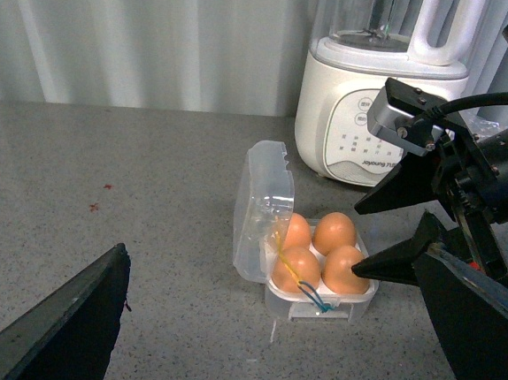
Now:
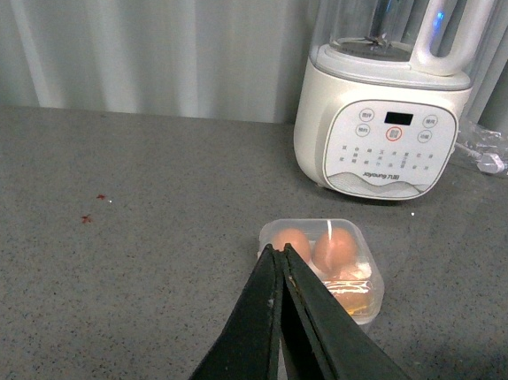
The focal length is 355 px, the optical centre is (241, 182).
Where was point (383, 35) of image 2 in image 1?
[382, 27]
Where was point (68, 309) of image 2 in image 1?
hidden
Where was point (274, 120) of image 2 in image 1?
[275, 113]
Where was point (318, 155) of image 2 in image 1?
[318, 145]
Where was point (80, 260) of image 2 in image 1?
[88, 245]
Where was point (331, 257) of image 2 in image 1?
[330, 240]
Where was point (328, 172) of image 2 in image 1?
[329, 161]
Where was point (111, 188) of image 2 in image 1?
[118, 179]
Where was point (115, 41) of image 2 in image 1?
[119, 37]
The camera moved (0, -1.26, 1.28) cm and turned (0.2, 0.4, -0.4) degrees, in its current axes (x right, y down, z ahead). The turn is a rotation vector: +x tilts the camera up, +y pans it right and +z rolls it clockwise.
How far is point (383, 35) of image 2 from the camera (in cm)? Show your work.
Match in image 1: (382, 27)
Lens distortion: small
With the camera's turn undone = (382, 27) rotated by (-0.2, -0.4, 0.4) degrees = (380, 30)
Shift in y = 30 - 35 = -5 px, too small to triangulate
Depth ≈ 48.3 cm
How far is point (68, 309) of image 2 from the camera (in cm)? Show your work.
Match in image 1: hidden, so can't triangulate
Depth ≈ 31.3 cm
